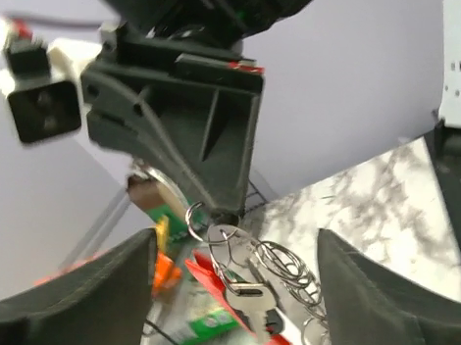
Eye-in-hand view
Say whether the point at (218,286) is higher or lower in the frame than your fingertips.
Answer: lower
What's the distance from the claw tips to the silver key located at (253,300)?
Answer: about 39 millimeters
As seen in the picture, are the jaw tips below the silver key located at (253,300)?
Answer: no
